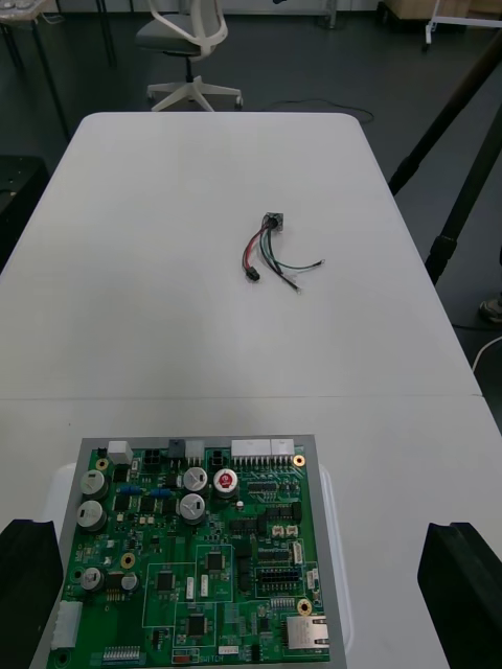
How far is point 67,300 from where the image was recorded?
0.65 metres

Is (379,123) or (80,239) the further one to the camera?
(379,123)

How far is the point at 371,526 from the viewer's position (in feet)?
1.42

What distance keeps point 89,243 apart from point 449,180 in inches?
92.32

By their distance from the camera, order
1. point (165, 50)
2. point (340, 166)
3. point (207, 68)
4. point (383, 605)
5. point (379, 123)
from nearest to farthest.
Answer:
point (383, 605) → point (340, 166) → point (165, 50) → point (379, 123) → point (207, 68)

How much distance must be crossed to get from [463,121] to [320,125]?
2.48m

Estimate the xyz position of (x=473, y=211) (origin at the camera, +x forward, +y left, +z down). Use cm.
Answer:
(225.4, -126.1, -68.7)

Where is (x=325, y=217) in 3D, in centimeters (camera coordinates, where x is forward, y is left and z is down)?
(79.6, -15.6, -22.8)

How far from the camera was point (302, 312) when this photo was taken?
636 mm

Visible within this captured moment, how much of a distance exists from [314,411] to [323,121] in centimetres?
87.5

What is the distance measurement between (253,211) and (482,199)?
2.10m

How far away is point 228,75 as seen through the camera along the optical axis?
326.9cm

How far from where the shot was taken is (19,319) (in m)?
0.62

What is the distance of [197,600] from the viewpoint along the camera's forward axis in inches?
10.66

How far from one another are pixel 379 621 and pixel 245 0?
5143 mm

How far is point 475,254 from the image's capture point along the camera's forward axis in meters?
2.02

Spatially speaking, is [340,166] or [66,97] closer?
[340,166]

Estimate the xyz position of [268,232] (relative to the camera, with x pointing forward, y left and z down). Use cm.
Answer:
(74.2, -4.2, -18.6)

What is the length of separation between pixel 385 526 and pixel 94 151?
3.179ft

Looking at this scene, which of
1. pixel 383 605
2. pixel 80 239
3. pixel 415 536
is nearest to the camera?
pixel 383 605

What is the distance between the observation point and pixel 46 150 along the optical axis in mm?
2442

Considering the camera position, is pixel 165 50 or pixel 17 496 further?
pixel 165 50

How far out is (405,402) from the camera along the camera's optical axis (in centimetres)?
53.4
